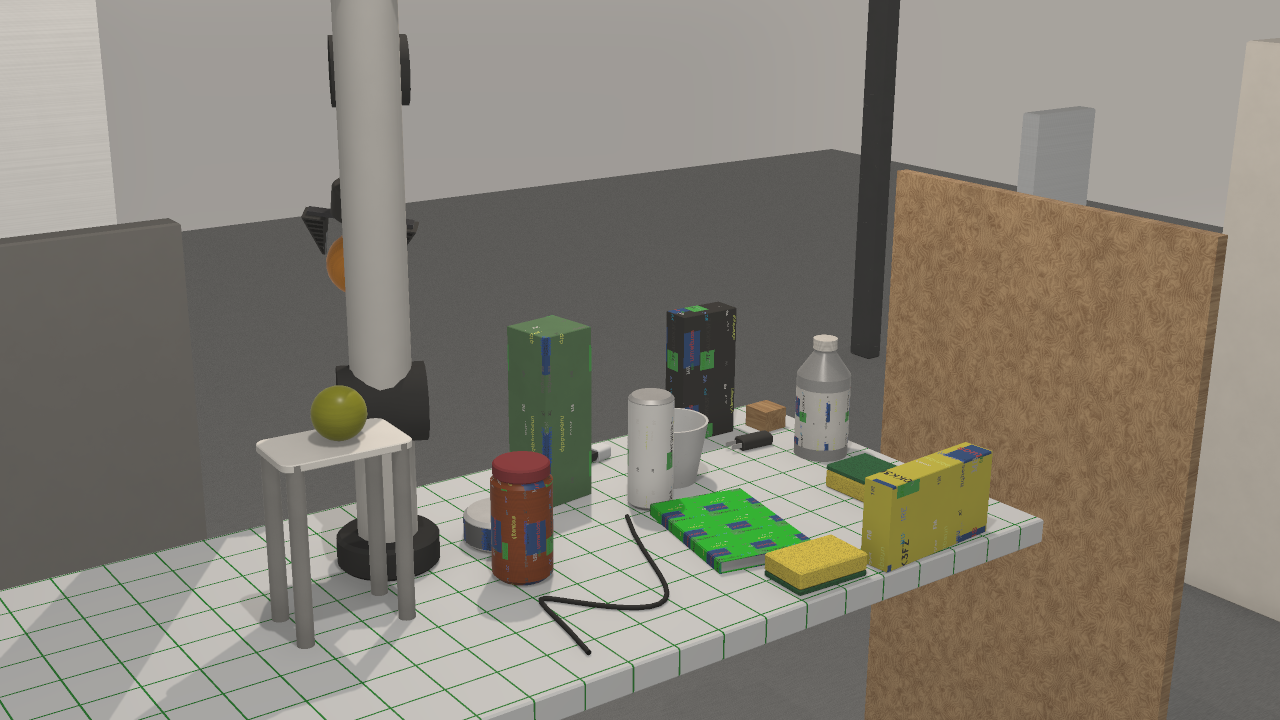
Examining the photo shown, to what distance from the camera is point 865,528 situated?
63.08 inches

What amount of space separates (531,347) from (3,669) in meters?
0.633

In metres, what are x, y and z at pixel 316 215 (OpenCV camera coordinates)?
(-0.395, -0.176, 1.847)

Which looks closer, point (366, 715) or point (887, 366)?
point (366, 715)

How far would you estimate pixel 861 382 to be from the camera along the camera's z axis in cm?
424.1

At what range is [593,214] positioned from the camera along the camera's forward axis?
20.891ft

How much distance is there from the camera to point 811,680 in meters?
2.648

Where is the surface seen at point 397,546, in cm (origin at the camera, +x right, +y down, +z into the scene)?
(-23.3, 18.0, 145.8)

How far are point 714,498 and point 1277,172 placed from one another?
4.976 feet

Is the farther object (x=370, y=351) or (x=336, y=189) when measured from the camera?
(x=336, y=189)

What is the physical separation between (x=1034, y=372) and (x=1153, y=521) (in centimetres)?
25.2

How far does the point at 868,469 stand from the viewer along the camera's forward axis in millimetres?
1796

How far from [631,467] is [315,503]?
1.805 meters

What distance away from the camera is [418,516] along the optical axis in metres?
1.635

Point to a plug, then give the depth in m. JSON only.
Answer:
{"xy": [751, 441], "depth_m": 1.929}

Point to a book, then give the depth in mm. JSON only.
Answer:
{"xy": [726, 528], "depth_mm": 1664}

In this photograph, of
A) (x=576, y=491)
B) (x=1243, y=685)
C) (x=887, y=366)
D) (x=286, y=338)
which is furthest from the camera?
(x=286, y=338)

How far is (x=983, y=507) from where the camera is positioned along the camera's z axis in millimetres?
1680

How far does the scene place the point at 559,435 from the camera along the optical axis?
1731 mm
